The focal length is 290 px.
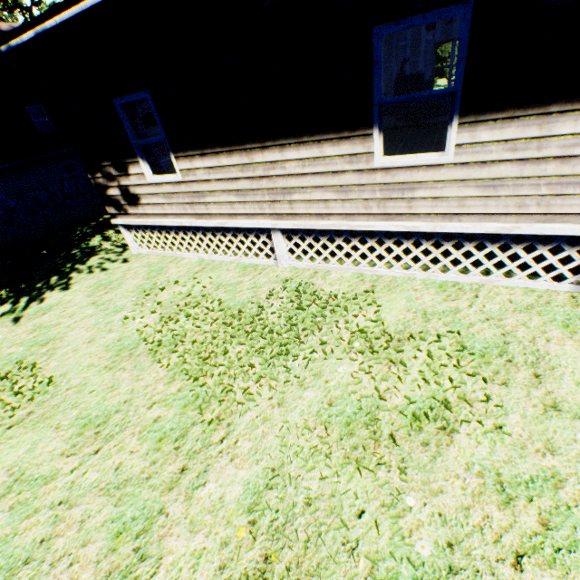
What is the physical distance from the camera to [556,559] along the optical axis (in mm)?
2139

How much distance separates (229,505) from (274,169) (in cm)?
479

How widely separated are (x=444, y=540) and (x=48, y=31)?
293 inches

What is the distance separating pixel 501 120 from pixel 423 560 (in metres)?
4.57

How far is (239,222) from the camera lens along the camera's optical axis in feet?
19.7

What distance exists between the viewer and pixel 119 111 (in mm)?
5758

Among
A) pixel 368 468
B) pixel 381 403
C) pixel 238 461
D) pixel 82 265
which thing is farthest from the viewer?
pixel 82 265

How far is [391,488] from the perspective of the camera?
8.78ft

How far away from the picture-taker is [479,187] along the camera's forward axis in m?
3.96

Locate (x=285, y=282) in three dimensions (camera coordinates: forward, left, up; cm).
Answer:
(583, 10, 15)

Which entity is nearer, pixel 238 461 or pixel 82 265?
pixel 238 461

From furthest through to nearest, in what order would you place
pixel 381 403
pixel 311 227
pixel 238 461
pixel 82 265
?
pixel 82 265, pixel 311 227, pixel 381 403, pixel 238 461

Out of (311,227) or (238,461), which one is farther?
(311,227)

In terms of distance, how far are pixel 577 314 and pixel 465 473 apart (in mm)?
2948

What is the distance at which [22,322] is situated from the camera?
6.39 m

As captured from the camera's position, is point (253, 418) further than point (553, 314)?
No

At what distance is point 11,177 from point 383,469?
25.5 m

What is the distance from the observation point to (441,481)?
8.71 feet

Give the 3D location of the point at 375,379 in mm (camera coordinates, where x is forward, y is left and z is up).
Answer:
(3602, -1064, -1109)

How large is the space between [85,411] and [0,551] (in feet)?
4.86

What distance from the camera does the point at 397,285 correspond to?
202 inches

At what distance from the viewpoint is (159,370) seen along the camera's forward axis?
4.45 m

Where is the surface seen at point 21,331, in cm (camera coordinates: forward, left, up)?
(609, 564, -87)
